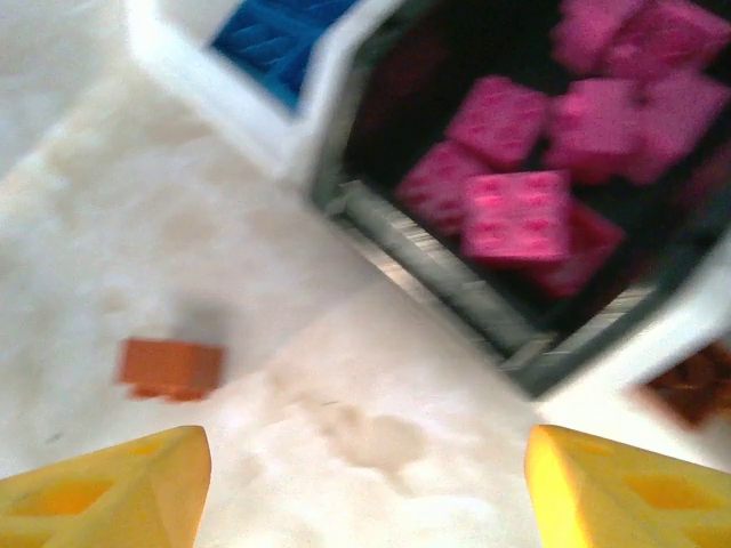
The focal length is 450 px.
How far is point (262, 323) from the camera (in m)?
0.21
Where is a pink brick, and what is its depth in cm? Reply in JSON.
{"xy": [498, 120], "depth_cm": 19.1}
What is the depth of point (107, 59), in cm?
26.1
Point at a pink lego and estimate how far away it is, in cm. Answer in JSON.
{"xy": [683, 103], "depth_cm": 16.9}
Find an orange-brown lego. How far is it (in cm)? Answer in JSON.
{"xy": [176, 370], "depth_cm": 17.8}
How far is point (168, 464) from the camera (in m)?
0.08
